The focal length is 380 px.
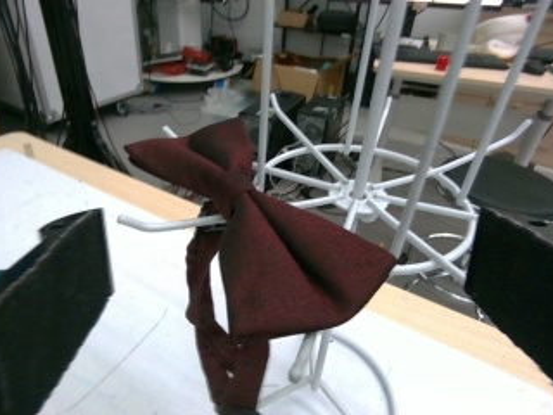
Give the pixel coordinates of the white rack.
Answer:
(365, 185)

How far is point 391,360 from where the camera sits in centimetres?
33.9

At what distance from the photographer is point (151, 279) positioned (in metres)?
0.39

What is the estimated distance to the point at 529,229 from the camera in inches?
3.13

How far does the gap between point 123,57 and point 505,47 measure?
206.6 cm

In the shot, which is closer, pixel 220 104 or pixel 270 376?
pixel 270 376

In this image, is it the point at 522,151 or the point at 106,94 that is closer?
the point at 522,151

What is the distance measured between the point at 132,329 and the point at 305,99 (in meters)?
1.66

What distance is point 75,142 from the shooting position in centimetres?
140.9

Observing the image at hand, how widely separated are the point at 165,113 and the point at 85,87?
122.9 centimetres

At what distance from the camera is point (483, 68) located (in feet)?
4.27

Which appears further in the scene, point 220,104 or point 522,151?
point 220,104

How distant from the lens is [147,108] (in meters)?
2.58

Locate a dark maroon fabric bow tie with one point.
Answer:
(270, 251)

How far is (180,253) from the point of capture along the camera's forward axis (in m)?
0.43

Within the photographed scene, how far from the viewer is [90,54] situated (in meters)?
2.10

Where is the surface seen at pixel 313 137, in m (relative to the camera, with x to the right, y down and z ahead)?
(0.169, -0.325, 1.765)

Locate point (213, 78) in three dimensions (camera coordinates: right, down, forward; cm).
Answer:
(-48.3, -98.0, 282.5)

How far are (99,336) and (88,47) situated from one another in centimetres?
222.3
